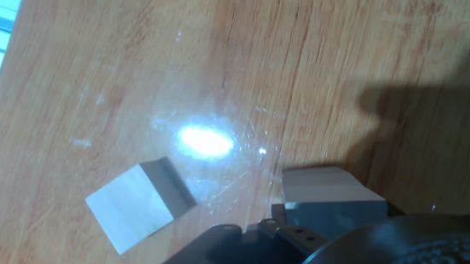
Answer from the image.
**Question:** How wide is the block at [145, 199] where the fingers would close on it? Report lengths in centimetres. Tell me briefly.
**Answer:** It measures about 5.0 cm.

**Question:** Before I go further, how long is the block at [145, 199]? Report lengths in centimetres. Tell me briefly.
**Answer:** It comes to about 7.4 cm.

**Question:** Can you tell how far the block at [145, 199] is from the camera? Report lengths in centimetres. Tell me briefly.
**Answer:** The block at [145, 199] sits about 29.1 cm away.

